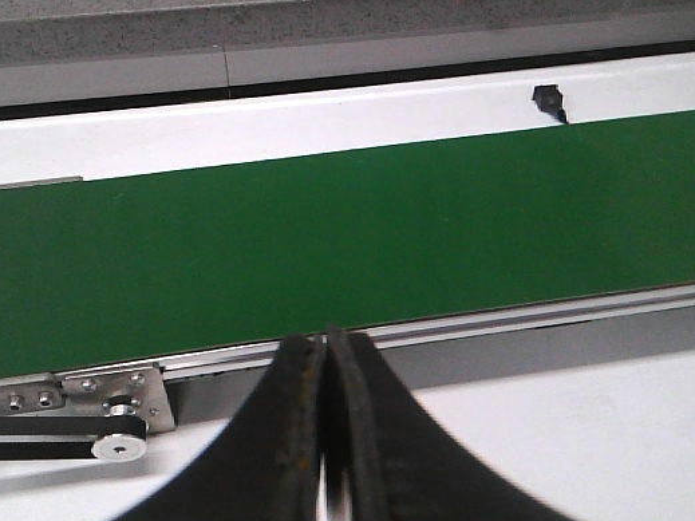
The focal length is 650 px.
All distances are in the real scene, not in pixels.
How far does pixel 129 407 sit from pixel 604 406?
0.903 ft

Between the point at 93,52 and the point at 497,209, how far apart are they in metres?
0.37

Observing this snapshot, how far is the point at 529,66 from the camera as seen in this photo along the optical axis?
2.136 feet

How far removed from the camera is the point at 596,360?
42.8cm

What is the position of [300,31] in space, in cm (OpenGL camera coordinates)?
(-4.1, 20.1, -56.6)

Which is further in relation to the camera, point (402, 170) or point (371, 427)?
point (402, 170)

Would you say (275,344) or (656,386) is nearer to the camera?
(275,344)

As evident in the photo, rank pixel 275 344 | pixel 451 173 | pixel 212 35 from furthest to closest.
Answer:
pixel 212 35, pixel 451 173, pixel 275 344

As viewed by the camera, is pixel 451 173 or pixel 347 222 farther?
pixel 451 173

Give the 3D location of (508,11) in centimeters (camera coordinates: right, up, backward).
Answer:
(14.3, 22.3, -58.5)

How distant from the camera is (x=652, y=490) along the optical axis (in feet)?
1.22

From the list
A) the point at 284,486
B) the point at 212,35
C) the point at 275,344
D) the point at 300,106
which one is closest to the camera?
the point at 284,486

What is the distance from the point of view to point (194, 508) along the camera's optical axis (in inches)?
2.55

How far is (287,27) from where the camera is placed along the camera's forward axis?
1.845 feet

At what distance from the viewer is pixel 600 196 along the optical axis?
0.42m

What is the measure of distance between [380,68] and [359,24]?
6.4cm

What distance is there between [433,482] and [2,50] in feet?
1.94

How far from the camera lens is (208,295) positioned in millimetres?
370

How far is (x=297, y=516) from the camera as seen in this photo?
6.6cm

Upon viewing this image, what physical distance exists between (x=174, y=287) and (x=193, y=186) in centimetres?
8.5

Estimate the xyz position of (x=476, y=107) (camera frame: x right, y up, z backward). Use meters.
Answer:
(0.118, 0.141, -0.605)

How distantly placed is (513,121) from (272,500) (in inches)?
22.39

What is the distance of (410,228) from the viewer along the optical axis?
1.327 ft
